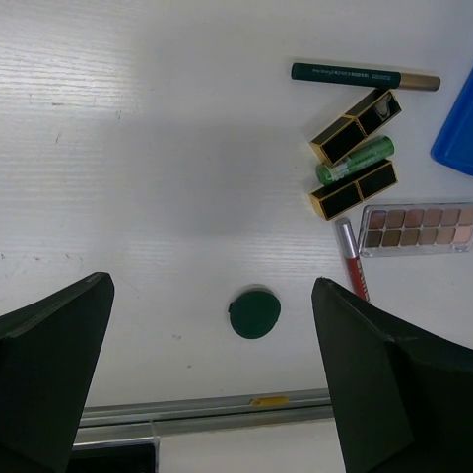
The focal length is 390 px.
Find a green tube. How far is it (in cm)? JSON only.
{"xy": [377, 148], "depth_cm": 33.3}
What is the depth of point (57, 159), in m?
0.302
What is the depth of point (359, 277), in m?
0.393
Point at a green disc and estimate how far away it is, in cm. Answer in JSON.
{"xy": [255, 310], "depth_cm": 38.4}
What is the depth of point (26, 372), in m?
0.082
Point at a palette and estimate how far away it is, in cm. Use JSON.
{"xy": [397, 229], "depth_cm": 38.2}
